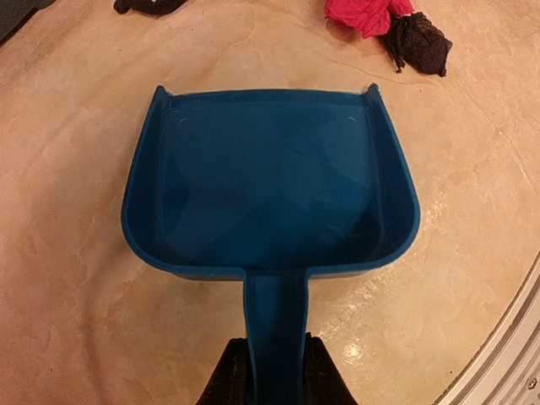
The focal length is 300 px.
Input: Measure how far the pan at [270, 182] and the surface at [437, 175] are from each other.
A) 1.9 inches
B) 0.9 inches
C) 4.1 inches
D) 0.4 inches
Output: C
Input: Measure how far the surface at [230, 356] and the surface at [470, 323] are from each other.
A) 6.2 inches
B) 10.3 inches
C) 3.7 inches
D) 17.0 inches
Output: A
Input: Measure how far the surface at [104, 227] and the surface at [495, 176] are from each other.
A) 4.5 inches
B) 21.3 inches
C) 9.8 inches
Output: C
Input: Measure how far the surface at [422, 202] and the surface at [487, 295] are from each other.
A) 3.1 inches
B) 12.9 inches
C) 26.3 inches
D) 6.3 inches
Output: A
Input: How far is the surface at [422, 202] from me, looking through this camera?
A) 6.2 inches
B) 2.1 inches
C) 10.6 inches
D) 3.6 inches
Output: A
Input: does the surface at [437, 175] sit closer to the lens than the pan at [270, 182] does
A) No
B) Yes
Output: A
